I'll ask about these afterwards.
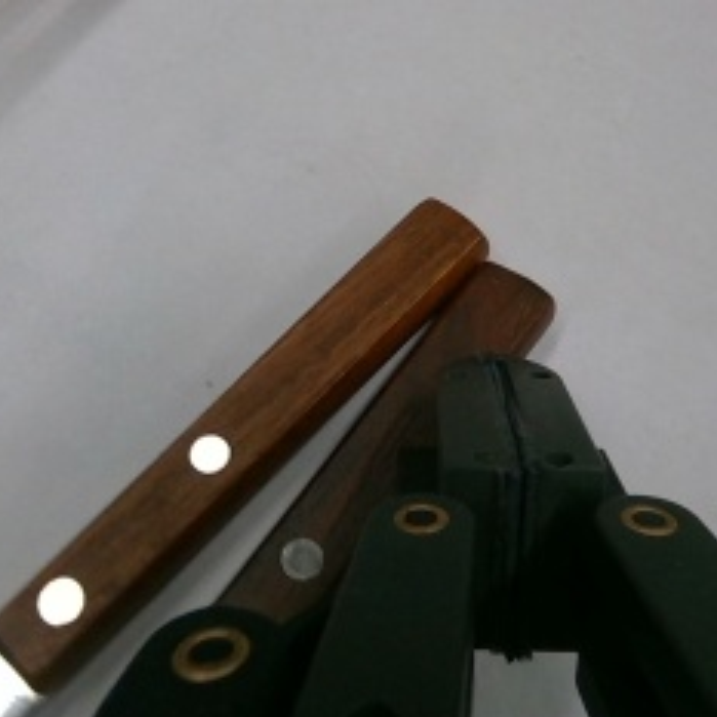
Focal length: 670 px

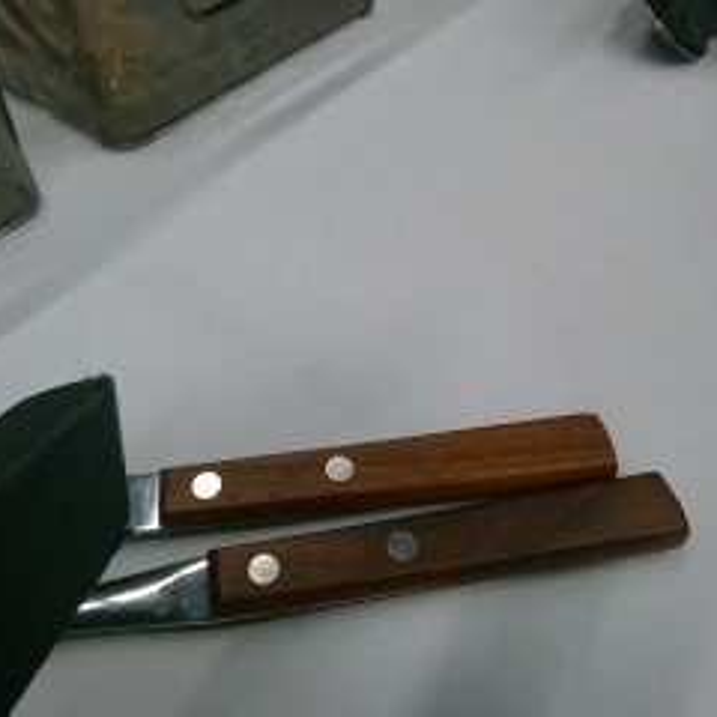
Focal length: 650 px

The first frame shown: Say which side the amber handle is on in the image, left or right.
left

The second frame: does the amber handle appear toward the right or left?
right

